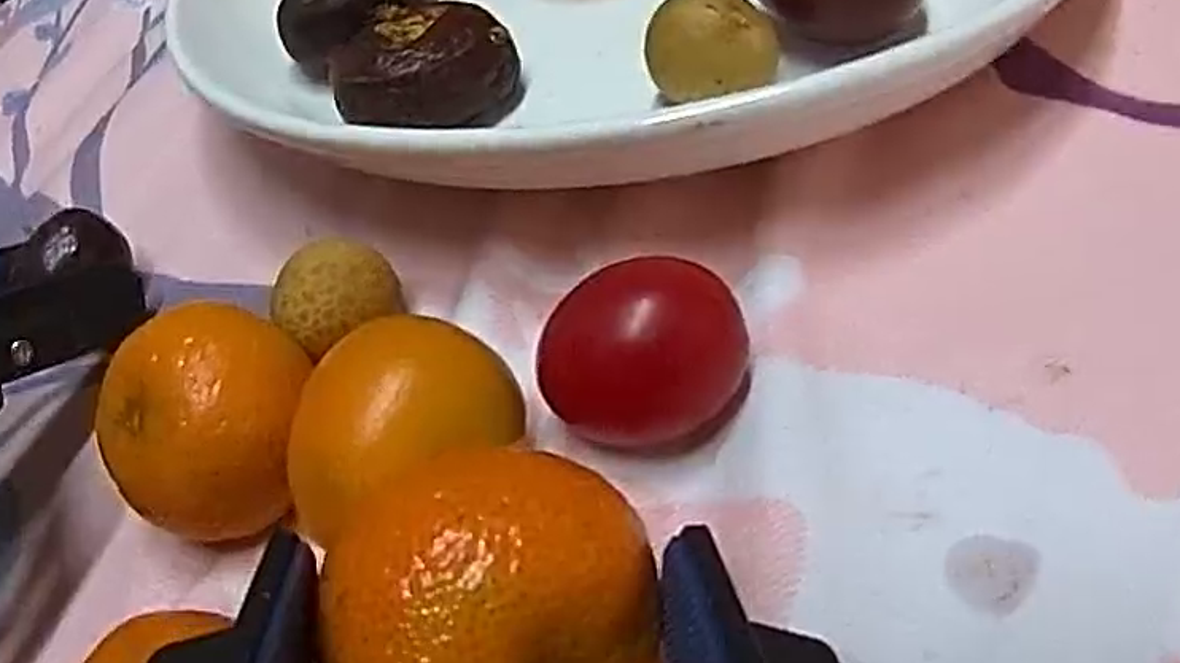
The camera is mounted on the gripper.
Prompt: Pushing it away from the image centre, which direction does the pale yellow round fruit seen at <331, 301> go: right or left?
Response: Left

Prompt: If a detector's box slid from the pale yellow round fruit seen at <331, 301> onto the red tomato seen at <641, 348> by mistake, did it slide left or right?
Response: Right

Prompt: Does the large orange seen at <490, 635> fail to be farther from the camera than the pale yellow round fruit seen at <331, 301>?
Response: Yes

